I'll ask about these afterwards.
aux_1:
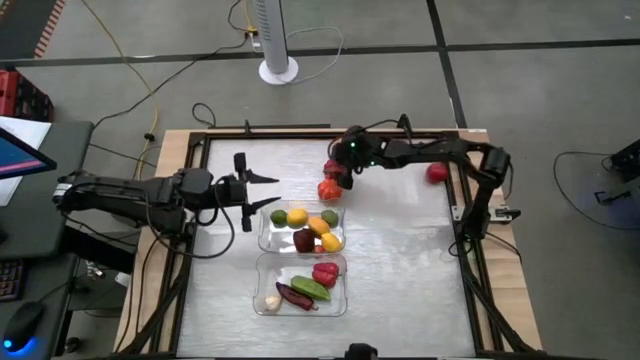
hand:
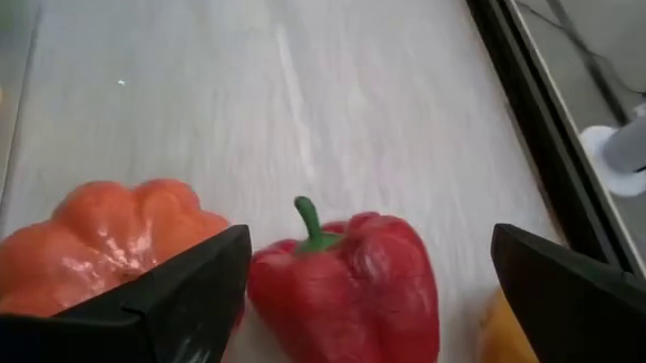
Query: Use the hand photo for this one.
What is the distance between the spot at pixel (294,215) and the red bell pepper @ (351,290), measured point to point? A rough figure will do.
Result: About 0.08 meters, straight-line.
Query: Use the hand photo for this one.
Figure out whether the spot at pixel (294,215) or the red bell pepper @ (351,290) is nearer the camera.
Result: The red bell pepper @ (351,290) is nearer the lens.
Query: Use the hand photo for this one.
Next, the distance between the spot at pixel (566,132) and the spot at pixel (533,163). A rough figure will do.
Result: About 0.03 meters, straight-line.
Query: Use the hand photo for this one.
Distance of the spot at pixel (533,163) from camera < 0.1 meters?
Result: No
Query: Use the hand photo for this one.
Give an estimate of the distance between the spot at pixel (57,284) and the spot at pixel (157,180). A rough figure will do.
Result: I get 0.04 meters.
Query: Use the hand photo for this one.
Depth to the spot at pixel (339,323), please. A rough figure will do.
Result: It's roughly 0.12 meters from the lens.
